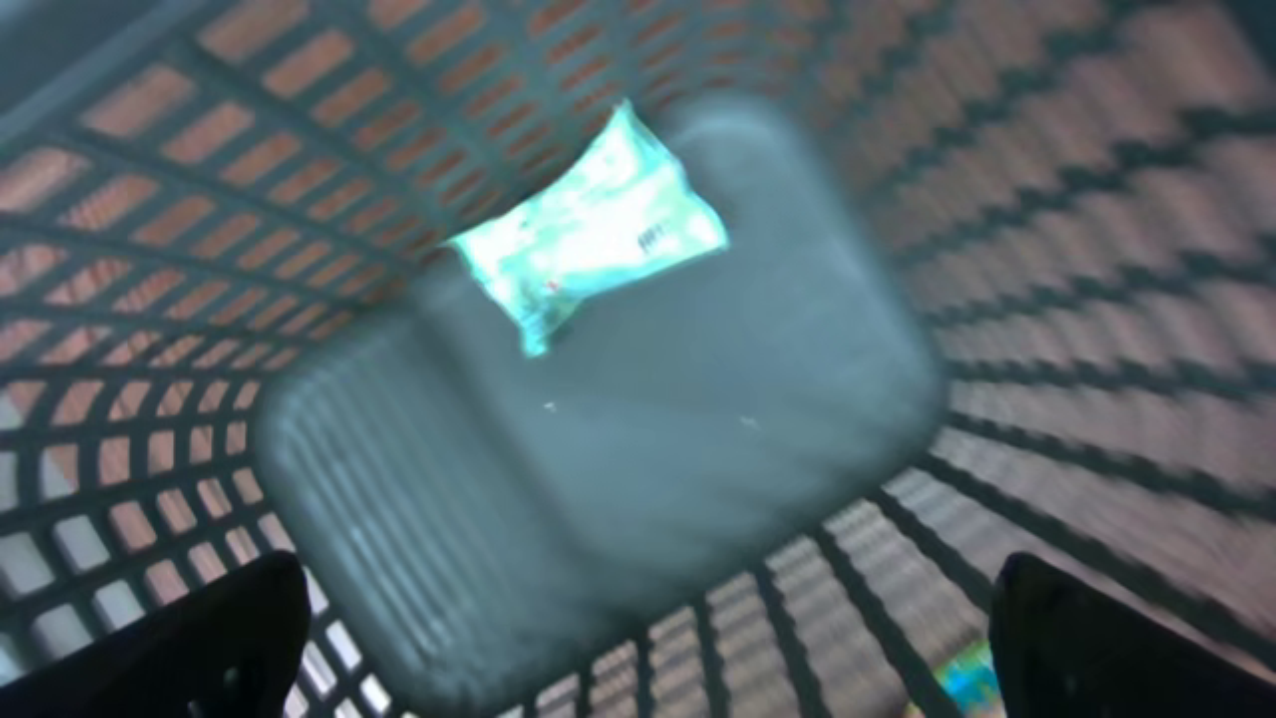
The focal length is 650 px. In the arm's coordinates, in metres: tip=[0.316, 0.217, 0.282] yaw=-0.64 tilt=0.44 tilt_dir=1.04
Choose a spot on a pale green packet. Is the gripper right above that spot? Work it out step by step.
Pale green packet: at (619, 222)
Spot straight below the gripper: (663, 415)
Gap right in the picture ≈ -0.022 m
Gap up in the picture ≈ 0.100 m
Picture right, in the arm's axes = (cos(yaw), sin(yaw)) = (cos(-0.64), sin(-0.64)) = (0.802, -0.597)
Picture up, in the arm's axes = (-sin(yaw), cos(yaw)) = (0.597, 0.802)
Move = gap right × picture right + gap up × picture up = -0.022 × (0.802, -0.597) + 0.100 × (0.597, 0.802) = (0.042, 0.093) m
New position = tip + move = (0.316, 0.217) + (0.042, 0.093) = (0.358, 0.310) m
Length of the move = √(0.042² + 0.093²) = 0.102 m
Lined up (within 0.02 m)? 0.102 ≥ 0.02, so no
